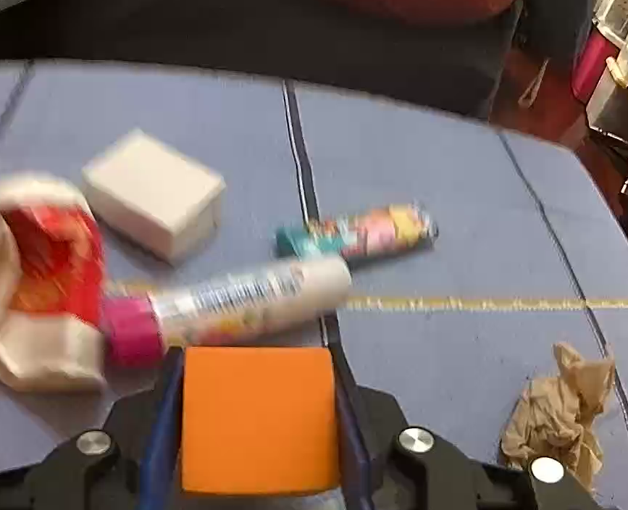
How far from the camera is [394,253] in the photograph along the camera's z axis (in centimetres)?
20.5

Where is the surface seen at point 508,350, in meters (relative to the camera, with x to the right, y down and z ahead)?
(0.092, 0.044, 0.191)

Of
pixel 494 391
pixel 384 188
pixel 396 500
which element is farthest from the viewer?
pixel 384 188

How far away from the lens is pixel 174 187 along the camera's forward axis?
16.7cm

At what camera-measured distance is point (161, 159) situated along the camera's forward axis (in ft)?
0.568

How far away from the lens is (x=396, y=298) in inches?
7.47

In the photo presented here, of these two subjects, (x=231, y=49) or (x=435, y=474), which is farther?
(x=231, y=49)

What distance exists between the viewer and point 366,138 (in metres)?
0.255

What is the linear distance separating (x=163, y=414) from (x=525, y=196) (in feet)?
0.862

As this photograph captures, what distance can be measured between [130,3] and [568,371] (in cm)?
56.3

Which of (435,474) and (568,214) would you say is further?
(568,214)

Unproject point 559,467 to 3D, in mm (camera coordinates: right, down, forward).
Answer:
(49, 41, 70)

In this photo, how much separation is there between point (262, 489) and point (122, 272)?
0.345ft

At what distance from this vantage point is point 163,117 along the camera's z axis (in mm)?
219

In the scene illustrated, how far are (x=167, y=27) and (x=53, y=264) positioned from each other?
43.9 cm

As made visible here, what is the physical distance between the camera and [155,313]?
0.427 feet

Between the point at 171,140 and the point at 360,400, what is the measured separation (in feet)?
0.548

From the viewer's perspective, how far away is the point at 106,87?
0.734 feet

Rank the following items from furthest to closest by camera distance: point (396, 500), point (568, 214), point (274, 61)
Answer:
point (274, 61), point (568, 214), point (396, 500)

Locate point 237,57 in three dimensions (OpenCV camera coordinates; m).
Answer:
(-0.079, -0.213, 0.443)

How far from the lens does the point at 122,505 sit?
6.3cm

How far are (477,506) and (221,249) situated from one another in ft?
0.457

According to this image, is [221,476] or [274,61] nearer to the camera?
[221,476]
